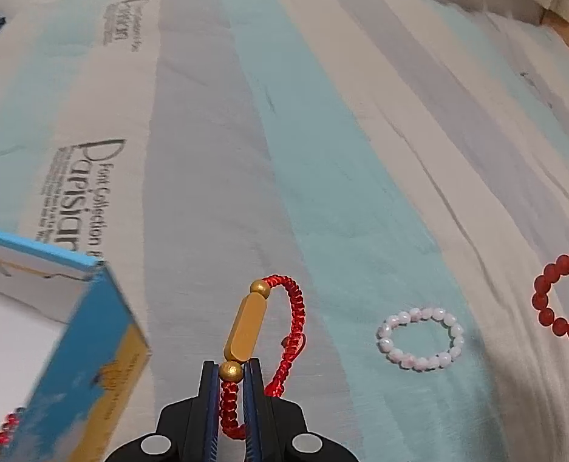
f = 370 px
Q: How far is the spot at pixel (459, 219) from me, looking through this camera? Roughly is fine. Write numbers in words.
A: Forty-one centimetres
Q: How far is the spot at pixel (82, 158) from me, looking through this camera? Roughly is fine. Write numbers in words.
A: Forty-two centimetres
Q: How far is the spot at pixel (327, 113) from me, looking through this camera? Roughly is fine. Write numbers in words.
A: Fifty-two centimetres
Q: How far is the spot at pixel (133, 88) from me, looking through this camera? Roughly is fine. Write numbers in words.
A: Fifty-four centimetres
